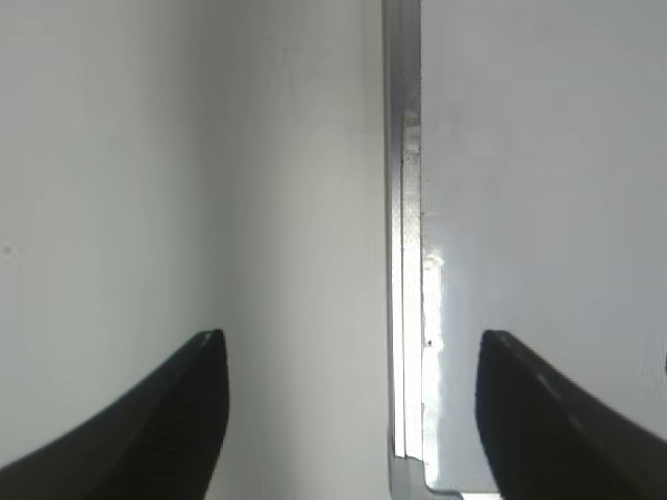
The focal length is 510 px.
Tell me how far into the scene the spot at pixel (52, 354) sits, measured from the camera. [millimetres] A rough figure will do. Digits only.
310
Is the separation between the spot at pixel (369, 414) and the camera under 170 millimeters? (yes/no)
no
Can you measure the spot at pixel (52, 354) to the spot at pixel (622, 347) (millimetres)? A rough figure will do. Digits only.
335
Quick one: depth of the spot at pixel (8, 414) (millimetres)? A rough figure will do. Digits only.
317
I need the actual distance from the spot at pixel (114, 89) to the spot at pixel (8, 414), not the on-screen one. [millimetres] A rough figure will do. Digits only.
209
